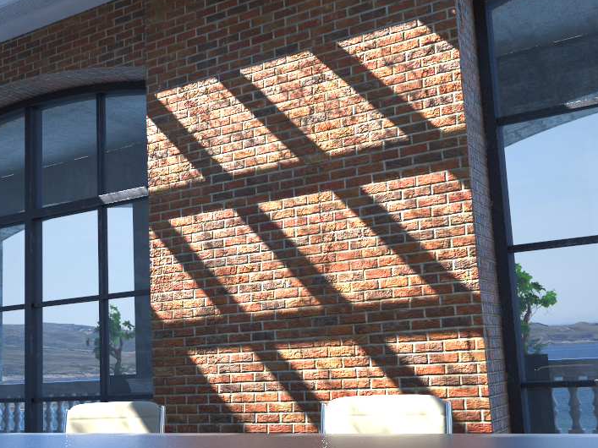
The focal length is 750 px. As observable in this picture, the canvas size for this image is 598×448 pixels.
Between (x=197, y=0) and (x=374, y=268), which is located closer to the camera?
(x=374, y=268)

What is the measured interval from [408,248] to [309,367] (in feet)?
3.25

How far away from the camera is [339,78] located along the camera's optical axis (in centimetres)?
488

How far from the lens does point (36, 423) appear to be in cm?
654

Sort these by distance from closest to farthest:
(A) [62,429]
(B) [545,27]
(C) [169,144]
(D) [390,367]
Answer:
1. (D) [390,367]
2. (B) [545,27]
3. (C) [169,144]
4. (A) [62,429]

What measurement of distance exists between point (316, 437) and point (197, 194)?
3.03 meters

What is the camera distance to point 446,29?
14.9 ft

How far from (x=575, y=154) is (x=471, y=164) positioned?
0.67 meters

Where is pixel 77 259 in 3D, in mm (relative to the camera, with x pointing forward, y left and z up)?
(6542, 1932, -307)

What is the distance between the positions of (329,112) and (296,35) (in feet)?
2.03

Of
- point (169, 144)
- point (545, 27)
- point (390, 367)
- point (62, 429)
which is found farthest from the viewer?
point (62, 429)

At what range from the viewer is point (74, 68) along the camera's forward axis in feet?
20.3

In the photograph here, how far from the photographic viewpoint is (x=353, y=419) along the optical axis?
2957mm

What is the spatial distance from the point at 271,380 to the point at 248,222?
107cm

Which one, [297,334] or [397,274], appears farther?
[297,334]

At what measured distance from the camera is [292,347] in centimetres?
479

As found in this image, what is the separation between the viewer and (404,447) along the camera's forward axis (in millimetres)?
2164

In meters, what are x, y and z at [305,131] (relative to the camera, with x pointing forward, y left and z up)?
(4.95, -0.04, 0.61)

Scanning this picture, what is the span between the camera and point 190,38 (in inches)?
219

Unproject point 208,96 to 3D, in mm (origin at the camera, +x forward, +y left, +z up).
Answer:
(5406, 647, 909)

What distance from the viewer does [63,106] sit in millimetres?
6879

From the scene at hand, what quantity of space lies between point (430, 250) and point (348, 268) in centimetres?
54

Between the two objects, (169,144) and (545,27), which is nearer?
(545,27)
